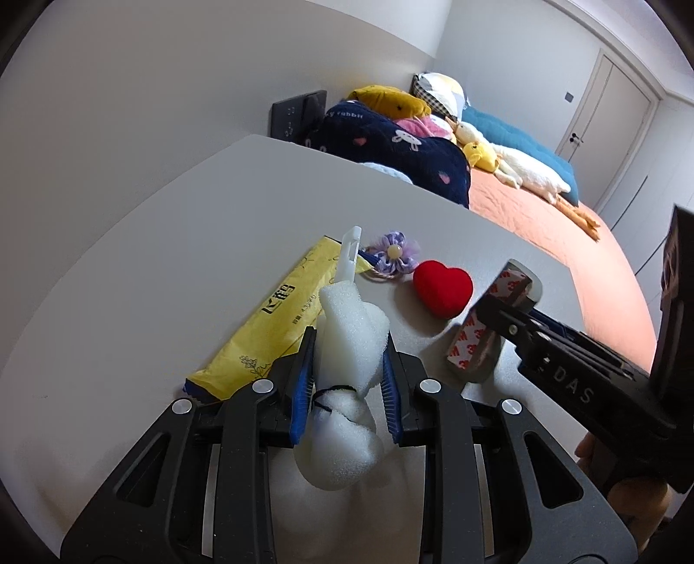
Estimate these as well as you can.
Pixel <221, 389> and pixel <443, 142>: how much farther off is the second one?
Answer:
By about 33.2 cm.
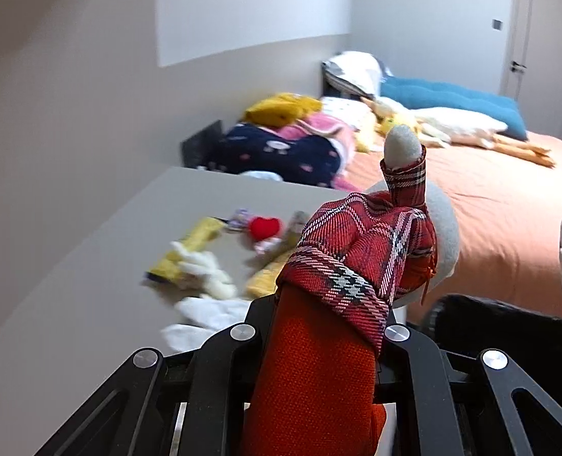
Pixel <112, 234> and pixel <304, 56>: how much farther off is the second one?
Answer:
By about 89.8 cm.
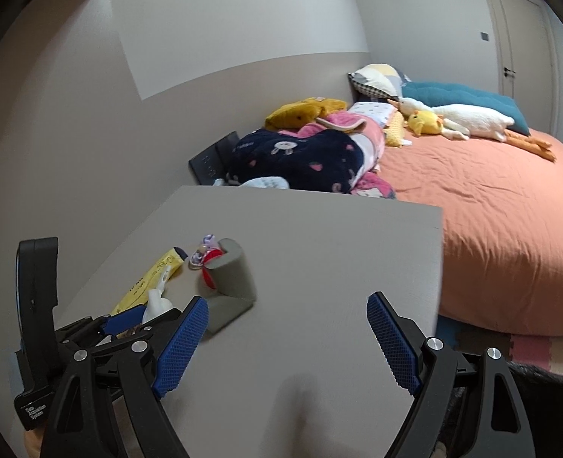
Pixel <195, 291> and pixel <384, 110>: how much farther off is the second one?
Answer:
By about 89.9 cm.
